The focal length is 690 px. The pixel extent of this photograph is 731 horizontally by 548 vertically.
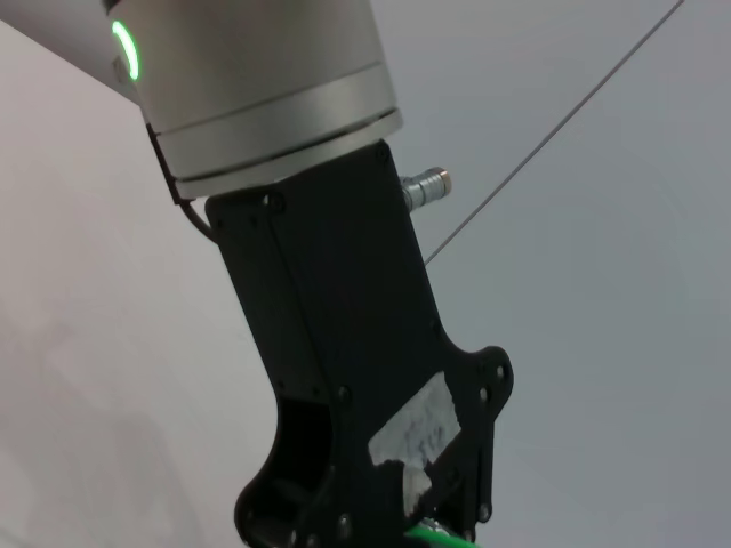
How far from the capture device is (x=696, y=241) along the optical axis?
1.369 ft

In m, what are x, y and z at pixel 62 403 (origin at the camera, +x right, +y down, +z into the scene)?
(-0.129, 0.053, 0.290)

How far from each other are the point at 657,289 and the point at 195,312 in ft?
0.898

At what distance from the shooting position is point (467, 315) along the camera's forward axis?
0.494m

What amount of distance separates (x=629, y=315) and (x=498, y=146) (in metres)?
0.159

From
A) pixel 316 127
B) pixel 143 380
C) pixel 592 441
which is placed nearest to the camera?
pixel 316 127

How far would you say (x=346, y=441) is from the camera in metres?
0.157

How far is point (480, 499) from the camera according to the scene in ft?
0.658

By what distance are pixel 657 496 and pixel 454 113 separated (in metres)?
0.306

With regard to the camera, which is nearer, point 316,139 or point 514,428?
point 316,139

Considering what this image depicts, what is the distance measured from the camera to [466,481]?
0.634ft

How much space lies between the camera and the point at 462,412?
0.615ft

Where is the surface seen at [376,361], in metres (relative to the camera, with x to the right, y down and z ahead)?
(0.001, 0.020, 0.161)

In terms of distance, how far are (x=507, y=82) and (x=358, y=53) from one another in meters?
0.411

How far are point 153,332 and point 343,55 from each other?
25.6cm

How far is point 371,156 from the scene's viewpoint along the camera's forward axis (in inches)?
6.03

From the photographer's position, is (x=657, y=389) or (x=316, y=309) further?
(x=657, y=389)

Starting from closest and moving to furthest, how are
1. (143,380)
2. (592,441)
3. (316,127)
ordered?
1. (316,127)
2. (143,380)
3. (592,441)

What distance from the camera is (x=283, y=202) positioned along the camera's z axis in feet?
0.456

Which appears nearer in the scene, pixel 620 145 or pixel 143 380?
pixel 143 380

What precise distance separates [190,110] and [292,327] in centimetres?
4.8

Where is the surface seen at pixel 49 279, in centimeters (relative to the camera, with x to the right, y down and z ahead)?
(-15.2, 0.2, 32.9)

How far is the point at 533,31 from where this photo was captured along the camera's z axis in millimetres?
513
